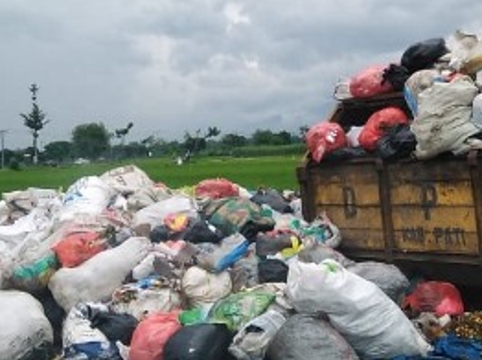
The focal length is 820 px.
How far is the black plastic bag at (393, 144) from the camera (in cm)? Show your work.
Edges: (377, 145), (416, 145)
Real span ≈ 30.4 cm
Apparent span = 416 - 377 = 39 px
Distance = focal length * real span / apparent span = 820 * 30.4 / 39 = 639.2 cm
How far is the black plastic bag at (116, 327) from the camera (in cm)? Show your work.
Edges: (89, 316), (133, 332)
Real span ≈ 33.4 cm
Apparent span = sqrt((133 - 89)^2 + (332 - 316)^2) = 47 px
Distance = focal length * real span / apparent span = 820 * 33.4 / 47 = 582.7 cm
